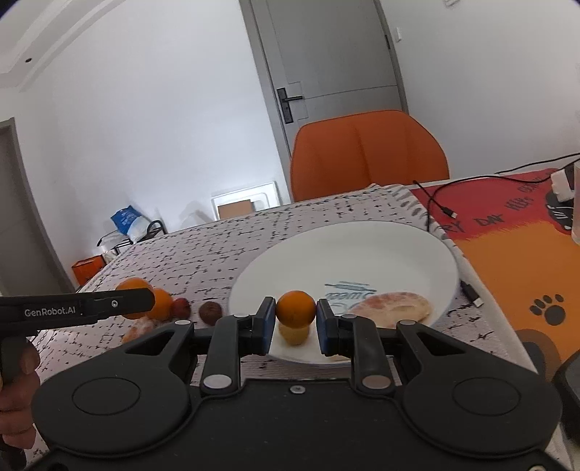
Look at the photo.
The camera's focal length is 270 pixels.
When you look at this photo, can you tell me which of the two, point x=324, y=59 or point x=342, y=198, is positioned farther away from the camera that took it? Point x=324, y=59.
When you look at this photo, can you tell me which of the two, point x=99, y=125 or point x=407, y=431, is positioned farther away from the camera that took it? Point x=99, y=125.
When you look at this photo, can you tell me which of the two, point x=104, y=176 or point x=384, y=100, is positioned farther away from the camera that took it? Point x=104, y=176.
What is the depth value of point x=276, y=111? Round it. 157 centimeters.
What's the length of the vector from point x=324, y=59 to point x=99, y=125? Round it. 177 centimeters.
